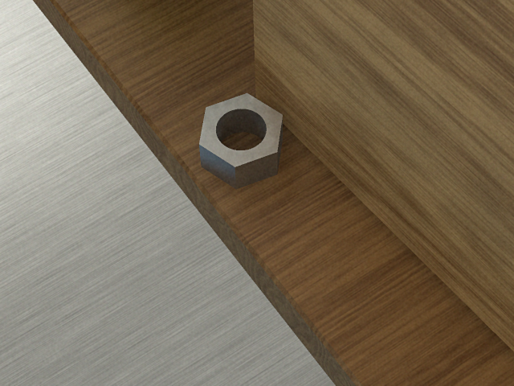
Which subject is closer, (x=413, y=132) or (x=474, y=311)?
(x=413, y=132)

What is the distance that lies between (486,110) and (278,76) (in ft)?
0.543

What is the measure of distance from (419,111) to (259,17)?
0.113m

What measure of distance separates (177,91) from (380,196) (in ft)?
0.425

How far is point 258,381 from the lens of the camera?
1397mm

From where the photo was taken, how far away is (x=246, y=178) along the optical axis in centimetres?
69.0

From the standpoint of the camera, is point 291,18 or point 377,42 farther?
point 291,18

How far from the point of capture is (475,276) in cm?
63.0

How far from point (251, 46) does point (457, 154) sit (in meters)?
0.195

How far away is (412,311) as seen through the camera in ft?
2.155

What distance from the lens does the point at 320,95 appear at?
2.148 feet

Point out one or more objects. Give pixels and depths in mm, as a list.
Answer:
- nut [239,121]: 704 mm

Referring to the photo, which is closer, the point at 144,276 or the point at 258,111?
the point at 258,111

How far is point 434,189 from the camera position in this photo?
0.613 meters

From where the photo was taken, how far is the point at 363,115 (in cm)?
62.9

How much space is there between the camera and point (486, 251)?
1.989 feet

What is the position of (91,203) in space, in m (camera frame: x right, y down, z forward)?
(-0.178, 0.011, 1.511)

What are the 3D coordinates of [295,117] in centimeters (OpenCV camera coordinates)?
(1.9, -3.7, 69.3)
